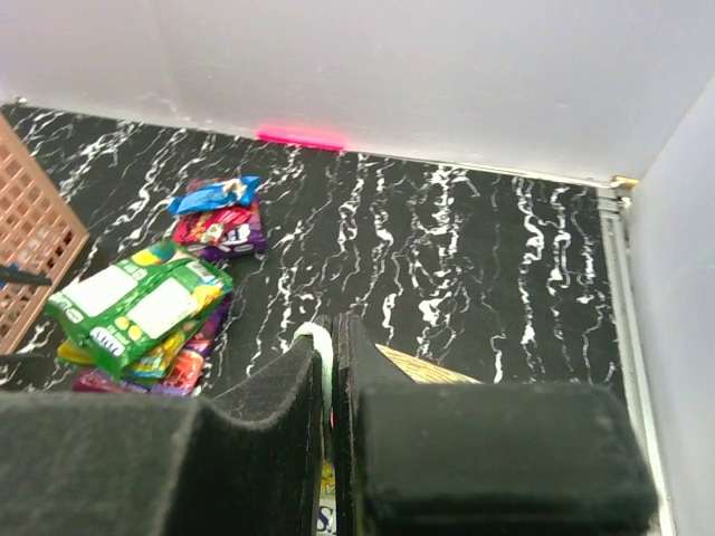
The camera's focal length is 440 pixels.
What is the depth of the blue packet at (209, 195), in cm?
59.9
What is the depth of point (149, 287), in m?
0.479
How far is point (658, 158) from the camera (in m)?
0.662
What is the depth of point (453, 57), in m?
0.626
